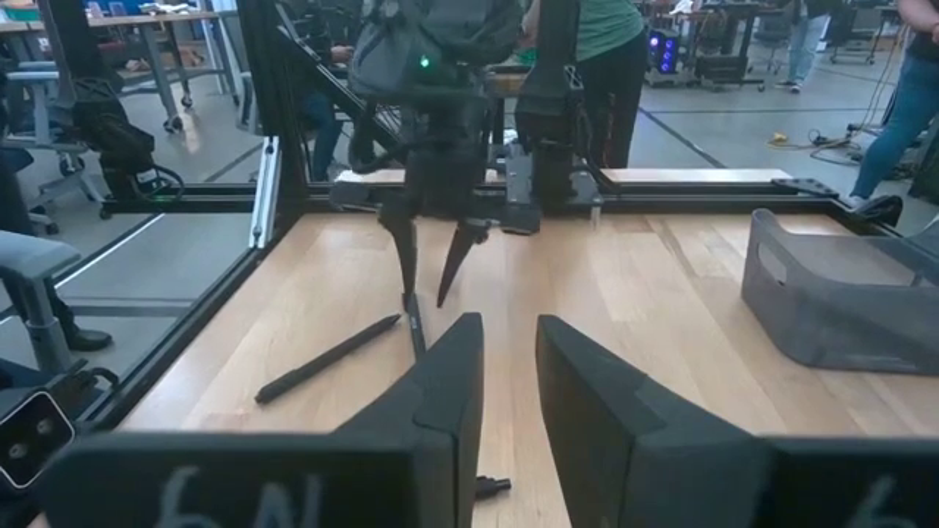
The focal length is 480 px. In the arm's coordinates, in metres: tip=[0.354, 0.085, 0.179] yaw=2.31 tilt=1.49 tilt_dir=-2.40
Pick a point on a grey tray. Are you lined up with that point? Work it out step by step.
Grey tray: pixel (839, 291)
Going straight down, the gripper lands: below the picture
Error right in the picture ≈ 0.251 m
Error up in the picture ≈ 0.208 m
Picture right, in the arm's axes = (cos(yaw), sin(yaw)) = (cos(2.31), sin(2.31)) = (-0.674, 0.739)
Picture up, in the arm's axes = (-sin(yaw), cos(yaw)) = (-0.739, -0.674)
Move = error right * picture right + error up * picture up = 0.251 * (-0.674, 0.739) + 0.208 * (-0.739, -0.674) = (-0.323, 0.045) m
New position = tip + move = (0.354, 0.085) + (-0.323, 0.045) = (0.031, 0.130) m
Length of the move = sqrt((-0.323)^2 + 0.045^2) = 0.326 m
Lined up (within 0.02 m)? 0.326 >= 0.02, so no
